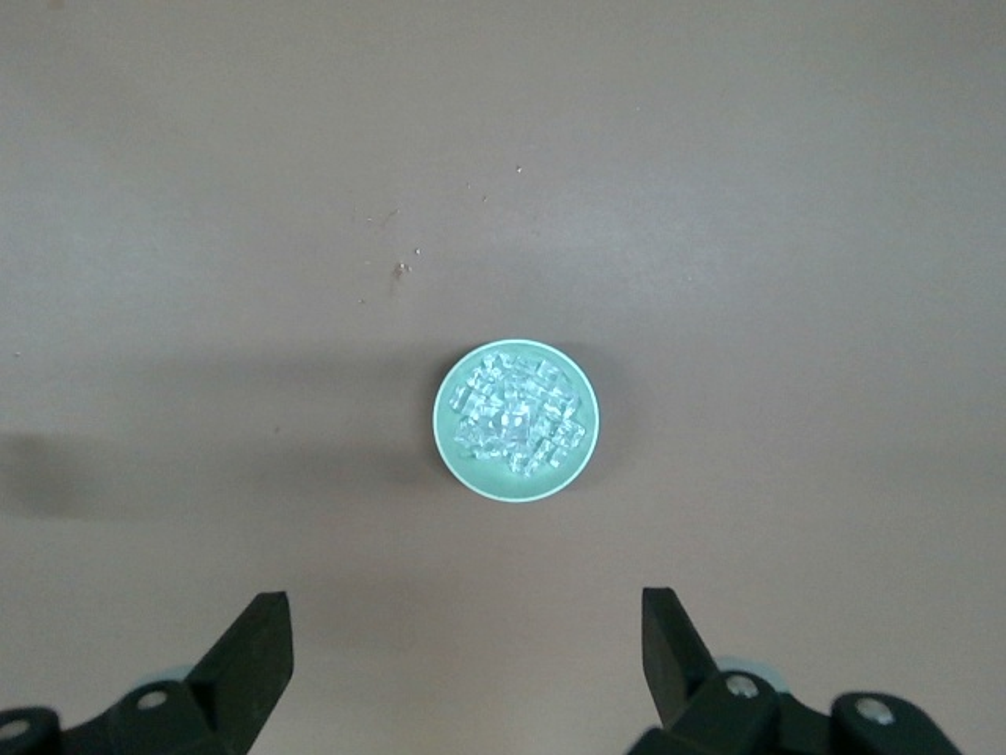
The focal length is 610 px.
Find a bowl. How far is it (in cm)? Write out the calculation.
Location: (516, 422)
Edges: (433, 421), (599, 421)
Size in the image = 599 − 433 = 166 px
Real size ≈ 13.6 cm
Depth = focal length × real size ÷ size in the image = 610 × 13.6 ÷ 166 = 50.0 cm
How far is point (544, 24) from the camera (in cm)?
49.5
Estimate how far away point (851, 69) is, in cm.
49.4
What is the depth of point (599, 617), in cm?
56.7
